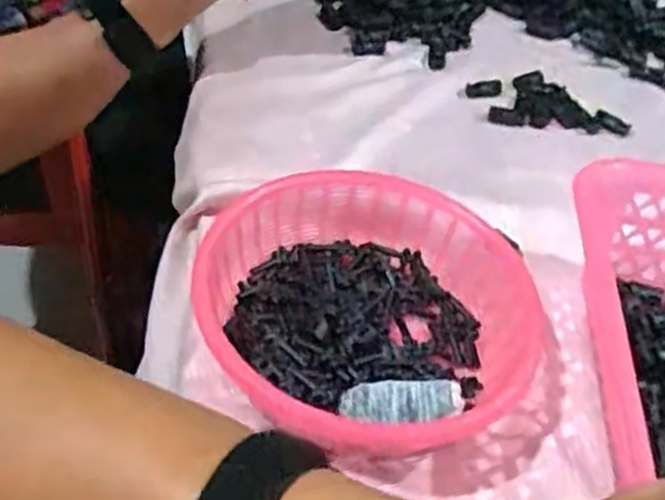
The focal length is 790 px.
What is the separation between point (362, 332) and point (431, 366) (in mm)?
40

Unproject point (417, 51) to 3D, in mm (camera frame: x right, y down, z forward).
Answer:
(69, -163, 650)

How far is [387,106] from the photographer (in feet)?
1.957

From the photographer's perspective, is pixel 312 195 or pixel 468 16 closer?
pixel 312 195

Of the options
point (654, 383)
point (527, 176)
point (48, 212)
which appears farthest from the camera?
point (48, 212)

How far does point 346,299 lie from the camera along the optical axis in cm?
44.0

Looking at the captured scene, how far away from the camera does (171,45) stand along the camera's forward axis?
1.874 ft

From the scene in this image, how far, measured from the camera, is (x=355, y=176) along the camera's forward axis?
1.520 feet

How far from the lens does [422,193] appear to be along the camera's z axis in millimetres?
465

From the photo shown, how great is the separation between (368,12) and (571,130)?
19.7cm

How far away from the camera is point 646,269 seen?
48.7 centimetres

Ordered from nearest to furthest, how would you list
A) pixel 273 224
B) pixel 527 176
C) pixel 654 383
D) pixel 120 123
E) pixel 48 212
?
pixel 654 383 → pixel 273 224 → pixel 527 176 → pixel 120 123 → pixel 48 212

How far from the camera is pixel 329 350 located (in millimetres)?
413

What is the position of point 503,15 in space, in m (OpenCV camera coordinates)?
(0.152, -0.210, 0.711)

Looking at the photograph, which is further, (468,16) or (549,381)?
(468,16)

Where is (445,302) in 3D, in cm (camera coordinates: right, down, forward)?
(6.3, 2.9, 45.7)

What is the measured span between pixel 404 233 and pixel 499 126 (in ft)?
0.544

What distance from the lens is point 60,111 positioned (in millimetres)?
511

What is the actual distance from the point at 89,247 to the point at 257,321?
366mm

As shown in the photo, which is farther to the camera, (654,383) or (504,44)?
(504,44)

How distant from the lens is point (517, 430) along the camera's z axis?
0.408m

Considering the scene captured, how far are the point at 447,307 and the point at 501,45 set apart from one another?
0.309m
